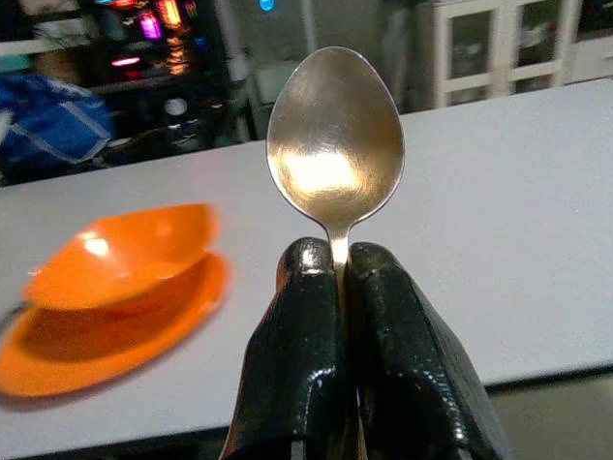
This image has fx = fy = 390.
Q: distance from camera to the spot at pixel (x=288, y=113)?
(a) 0.25 metres (b) 0.02 metres (c) 0.12 metres (d) 0.05 metres
A: c
Q: So which is further, the metal spoon at (x=335, y=143) or the spot at pixel (x=543, y=353)?
(a) the spot at pixel (x=543, y=353) (b) the metal spoon at (x=335, y=143)
A: a
Q: what is distance of the spot at pixel (x=187, y=370) to the camera
(a) 0.07 metres (b) 0.03 metres (c) 0.14 metres (d) 0.30 metres
A: d
Q: How far away from the viewer does the spot at pixel (x=592, y=257) sit?
(a) 0.33 metres (b) 0.09 metres (c) 0.18 metres
A: a
Q: Compute the depth of the spot at pixel (x=29, y=184) in camera coordinates.
(a) 0.26 metres (b) 0.85 metres (c) 0.15 metres (d) 0.47 metres
A: b
Q: please estimate depth for the spot at pixel (x=403, y=147)
(a) 0.08 metres (b) 0.12 metres
A: b
Q: I want to know how far the spot at pixel (x=382, y=174) is from the camera.
(a) 0.54 metres (b) 0.25 metres (c) 0.05 metres (d) 0.11 metres
A: d
